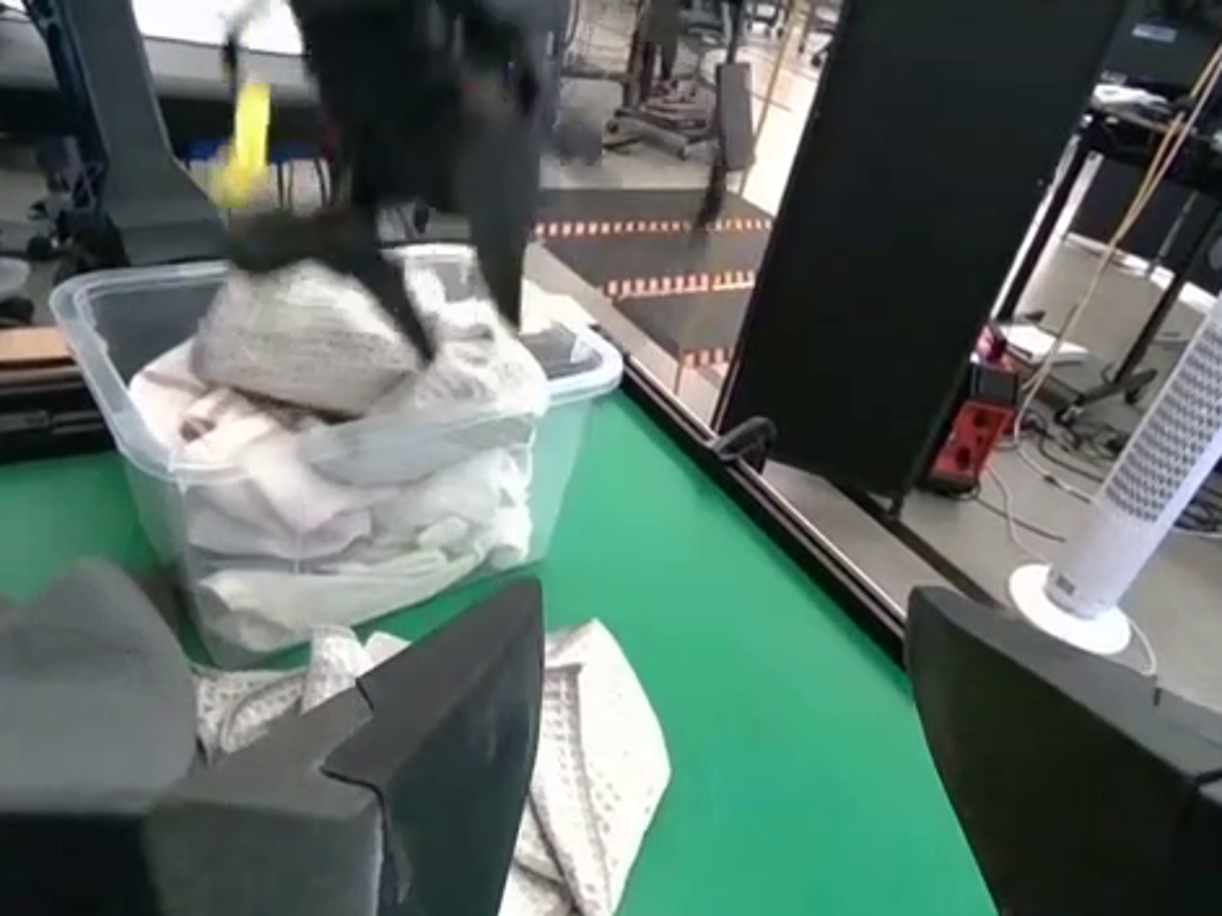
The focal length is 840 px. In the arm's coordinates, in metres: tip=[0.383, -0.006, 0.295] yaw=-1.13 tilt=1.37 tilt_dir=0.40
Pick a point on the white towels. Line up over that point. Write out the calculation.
White towels: at (346, 413)
Spot straight below the gripper: below the image
Error right in the image ≈ -0.142 m
Error up in the image ≈ 0.296 m
Image right, in the arm's axes = (cos(yaw), sin(yaw)) = (cos(-1.13), sin(-1.13)) = (0.427, -0.904)
Image up, in the arm's axes = (-sin(yaw), cos(yaw)) = (0.904, 0.427)
Move = error right × image right + error up × image up = -0.142 × (0.427, -0.904) + 0.296 × (0.904, 0.427) = (0.207, 0.255) m
Target = tip + move = (0.383, -0.006) + (0.207, 0.255) = (0.590, 0.249) m
Length of the move = √(0.207² + 0.255²) = 0.328 m
Lined up to begin with (within 0.02 m)? 0.328 ≥ 0.02, so no
